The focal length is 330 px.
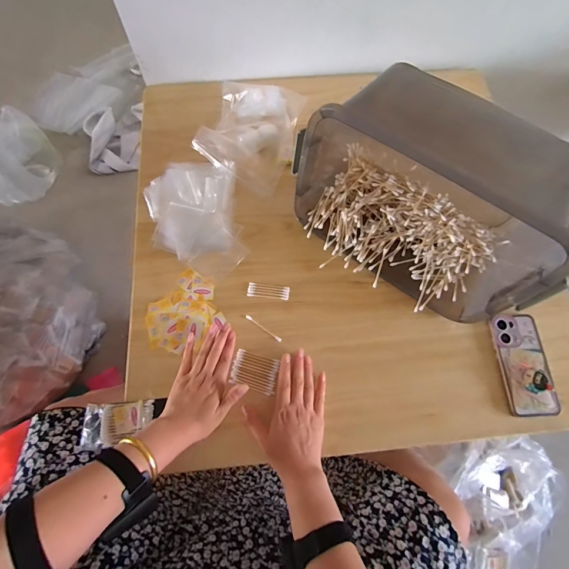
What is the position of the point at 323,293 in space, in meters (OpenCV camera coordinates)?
(0.068, 0.015, 0.589)

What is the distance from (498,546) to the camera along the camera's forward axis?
86.9 centimetres

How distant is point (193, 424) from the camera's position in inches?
17.85

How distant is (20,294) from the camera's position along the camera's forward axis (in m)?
0.942

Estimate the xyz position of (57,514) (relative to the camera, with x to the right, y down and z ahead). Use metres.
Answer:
(-0.214, 0.217, 0.313)

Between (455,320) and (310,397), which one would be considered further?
(455,320)

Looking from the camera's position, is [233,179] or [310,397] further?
[233,179]

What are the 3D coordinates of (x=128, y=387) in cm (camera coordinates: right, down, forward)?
(-25.1, 16.6, 53.3)

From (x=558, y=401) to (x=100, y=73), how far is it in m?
1.863

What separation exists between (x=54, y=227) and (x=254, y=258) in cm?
102.1

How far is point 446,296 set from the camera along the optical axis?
571 mm

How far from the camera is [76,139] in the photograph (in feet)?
4.390

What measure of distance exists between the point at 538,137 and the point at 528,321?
31.1cm

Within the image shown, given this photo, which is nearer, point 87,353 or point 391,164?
point 391,164

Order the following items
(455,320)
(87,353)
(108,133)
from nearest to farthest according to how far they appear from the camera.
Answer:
(455,320)
(87,353)
(108,133)

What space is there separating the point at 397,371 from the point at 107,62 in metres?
1.732

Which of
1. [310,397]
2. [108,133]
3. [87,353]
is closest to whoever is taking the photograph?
[310,397]

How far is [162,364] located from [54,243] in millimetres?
778

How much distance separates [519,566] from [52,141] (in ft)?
6.732

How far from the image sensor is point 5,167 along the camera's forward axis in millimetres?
1150

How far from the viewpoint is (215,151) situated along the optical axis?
0.642 m

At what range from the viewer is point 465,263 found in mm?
573

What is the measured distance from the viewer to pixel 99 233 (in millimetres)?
1300
